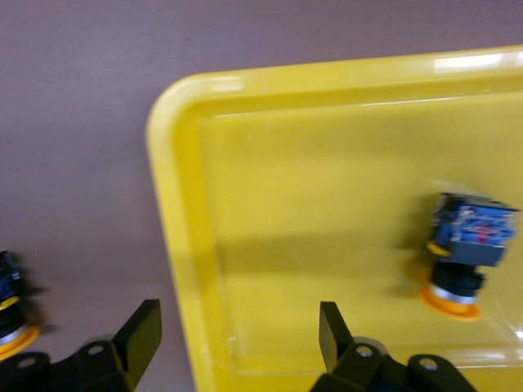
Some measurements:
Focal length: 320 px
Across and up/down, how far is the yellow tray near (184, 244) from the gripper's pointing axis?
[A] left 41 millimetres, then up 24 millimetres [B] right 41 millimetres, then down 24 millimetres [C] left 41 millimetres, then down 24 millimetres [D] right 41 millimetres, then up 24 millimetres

[A] left 41 millimetres, then up 24 millimetres

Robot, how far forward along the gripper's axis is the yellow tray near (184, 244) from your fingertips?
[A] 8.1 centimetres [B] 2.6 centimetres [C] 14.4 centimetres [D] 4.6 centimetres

[D] 4.6 centimetres

